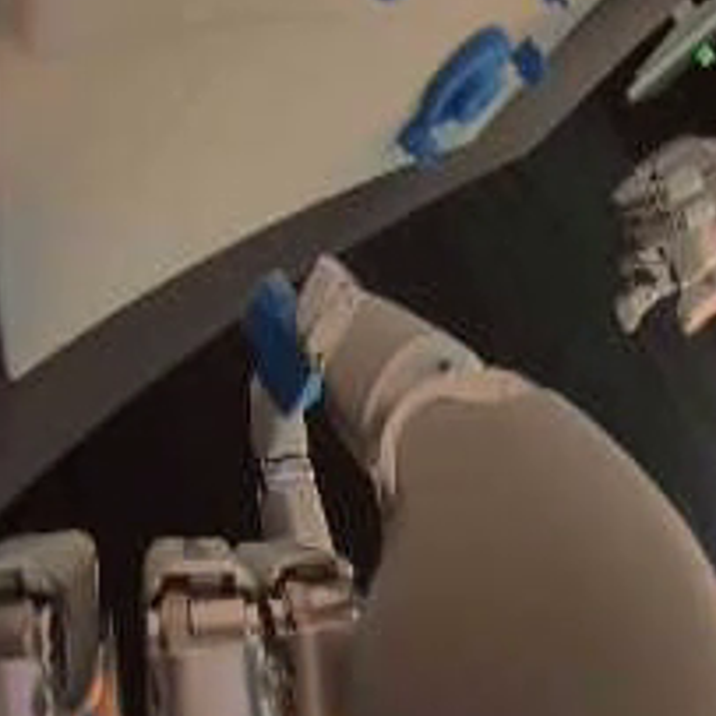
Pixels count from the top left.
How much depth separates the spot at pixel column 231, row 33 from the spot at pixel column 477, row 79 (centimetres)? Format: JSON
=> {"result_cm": 13.0}
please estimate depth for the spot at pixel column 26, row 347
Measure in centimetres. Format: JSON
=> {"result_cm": 15.5}
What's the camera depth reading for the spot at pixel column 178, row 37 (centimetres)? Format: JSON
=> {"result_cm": 10.7}
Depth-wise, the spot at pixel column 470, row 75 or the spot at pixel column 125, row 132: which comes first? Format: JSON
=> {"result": "spot at pixel column 125, row 132"}
